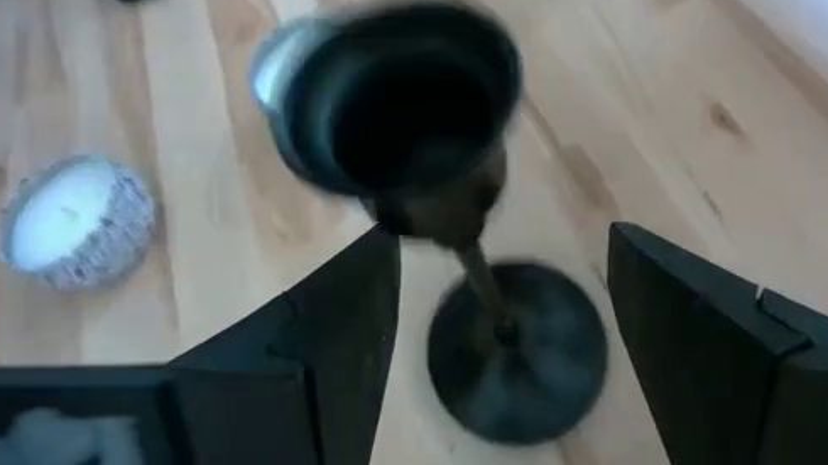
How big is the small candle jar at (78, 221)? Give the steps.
Real size ≈ 7.1 cm
Edge pixels: (14, 194), (146, 251)
Size in the image = sqrt((146 - 14)^2 + (251 - 194)^2) = 144 px
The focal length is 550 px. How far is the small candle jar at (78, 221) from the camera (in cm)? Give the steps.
Distance = focal length * real size / size in the image = 550 * 7.1 / 144 = 27.1 cm
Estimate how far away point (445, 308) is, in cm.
22.7
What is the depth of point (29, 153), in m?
0.323
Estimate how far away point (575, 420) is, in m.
0.198
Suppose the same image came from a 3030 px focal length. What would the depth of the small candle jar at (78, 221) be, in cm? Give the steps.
Distance = focal length * real size / size in the image = 3030 * 7.1 / 144 = 149.4 cm
